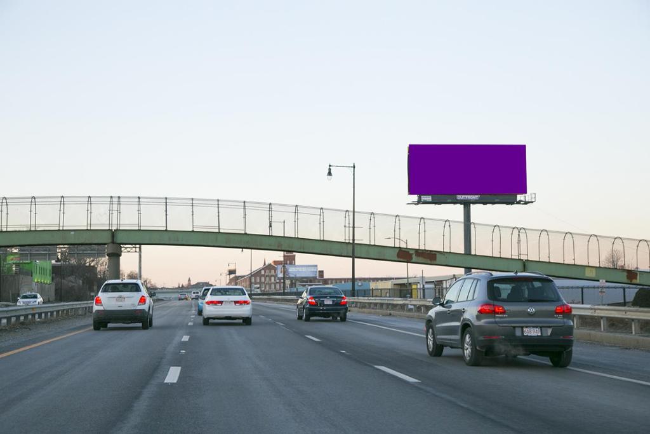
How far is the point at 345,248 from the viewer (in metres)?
57.9

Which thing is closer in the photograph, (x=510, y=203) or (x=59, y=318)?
(x=59, y=318)

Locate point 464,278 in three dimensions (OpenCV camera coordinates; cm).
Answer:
(280, 123, 1507)

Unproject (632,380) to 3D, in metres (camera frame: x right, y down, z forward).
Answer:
(4.84, 2.57, 11.79)

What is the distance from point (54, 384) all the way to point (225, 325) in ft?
62.6

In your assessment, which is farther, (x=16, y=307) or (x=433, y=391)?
(x=16, y=307)

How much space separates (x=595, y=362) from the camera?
14961 mm

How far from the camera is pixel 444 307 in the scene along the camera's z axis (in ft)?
50.8

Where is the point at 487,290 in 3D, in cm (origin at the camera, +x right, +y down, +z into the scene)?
(295, 133, 1363)

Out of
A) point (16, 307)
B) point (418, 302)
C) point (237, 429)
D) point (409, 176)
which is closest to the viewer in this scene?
point (237, 429)

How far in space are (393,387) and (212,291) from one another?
19919 millimetres

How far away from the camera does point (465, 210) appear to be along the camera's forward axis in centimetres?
5784

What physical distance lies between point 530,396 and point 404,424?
9.26 ft

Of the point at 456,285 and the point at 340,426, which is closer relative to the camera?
the point at 340,426

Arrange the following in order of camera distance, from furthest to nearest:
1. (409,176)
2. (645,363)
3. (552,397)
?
(409,176) → (645,363) → (552,397)

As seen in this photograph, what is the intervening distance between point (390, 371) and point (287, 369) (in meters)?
1.83

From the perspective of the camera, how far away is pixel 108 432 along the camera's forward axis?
7395 mm

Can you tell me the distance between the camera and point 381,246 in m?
57.8

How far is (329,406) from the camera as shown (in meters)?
9.08

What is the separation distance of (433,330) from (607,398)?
6301 millimetres

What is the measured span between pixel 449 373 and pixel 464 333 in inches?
69.0

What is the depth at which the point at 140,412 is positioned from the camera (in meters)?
8.59

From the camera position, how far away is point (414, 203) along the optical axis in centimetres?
5619
